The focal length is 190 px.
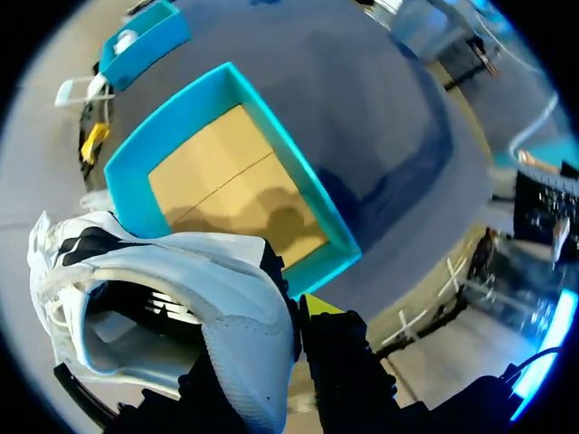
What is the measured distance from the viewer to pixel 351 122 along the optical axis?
370mm

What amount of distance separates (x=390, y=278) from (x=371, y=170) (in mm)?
253

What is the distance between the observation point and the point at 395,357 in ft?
3.463

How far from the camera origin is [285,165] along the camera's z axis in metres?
0.342

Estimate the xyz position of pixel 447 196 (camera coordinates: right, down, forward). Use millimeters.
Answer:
(434, -67, 384)

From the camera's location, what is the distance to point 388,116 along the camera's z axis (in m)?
0.371

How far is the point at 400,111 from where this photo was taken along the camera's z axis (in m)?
0.371

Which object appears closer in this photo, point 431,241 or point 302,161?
point 302,161

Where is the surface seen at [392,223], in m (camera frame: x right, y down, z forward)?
(0.232, 0.006, 0.382)

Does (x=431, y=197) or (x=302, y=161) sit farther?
(x=431, y=197)

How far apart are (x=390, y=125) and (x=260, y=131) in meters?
0.308

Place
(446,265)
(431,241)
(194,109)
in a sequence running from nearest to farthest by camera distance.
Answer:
(194,109) → (431,241) → (446,265)

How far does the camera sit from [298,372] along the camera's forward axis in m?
1.229

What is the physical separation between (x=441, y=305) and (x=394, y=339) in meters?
0.550

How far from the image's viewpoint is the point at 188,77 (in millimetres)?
354

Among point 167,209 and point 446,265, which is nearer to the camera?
point 167,209

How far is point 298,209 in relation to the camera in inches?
14.58

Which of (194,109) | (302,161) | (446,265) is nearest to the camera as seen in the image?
(302,161)

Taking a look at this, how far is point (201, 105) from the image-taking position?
0.941 ft

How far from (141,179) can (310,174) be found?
1.216 feet

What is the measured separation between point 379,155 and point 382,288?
30.5 cm

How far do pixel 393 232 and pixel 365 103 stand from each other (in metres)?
0.313

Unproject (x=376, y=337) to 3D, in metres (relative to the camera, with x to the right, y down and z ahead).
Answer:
(0.714, 0.939, 1.211)
